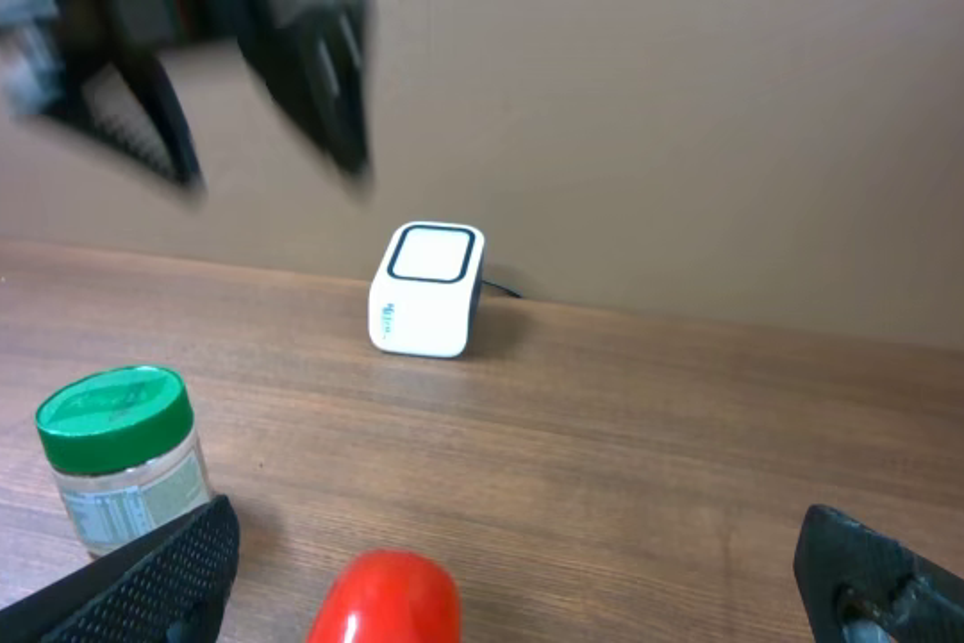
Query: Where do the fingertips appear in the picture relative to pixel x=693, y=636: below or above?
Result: above
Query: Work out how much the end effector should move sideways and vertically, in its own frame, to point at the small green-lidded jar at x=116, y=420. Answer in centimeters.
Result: left: 19.1 / down: 8.6
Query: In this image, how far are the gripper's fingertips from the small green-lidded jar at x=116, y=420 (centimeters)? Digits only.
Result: 26.1
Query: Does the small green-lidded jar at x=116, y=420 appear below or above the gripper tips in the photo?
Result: above
